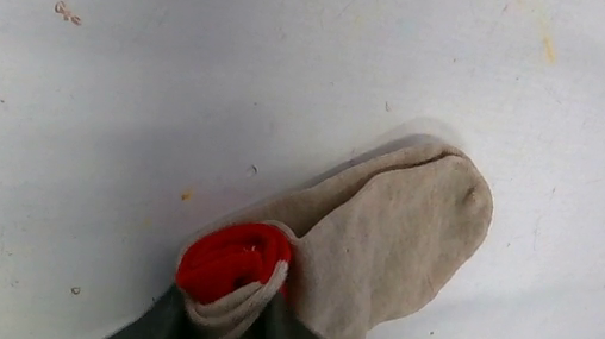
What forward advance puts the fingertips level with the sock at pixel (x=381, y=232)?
Roughly 0.9 inches.

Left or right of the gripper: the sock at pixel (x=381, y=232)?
Right.

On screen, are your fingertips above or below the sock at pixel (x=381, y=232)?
Below.

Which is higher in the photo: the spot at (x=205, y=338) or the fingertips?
The fingertips.

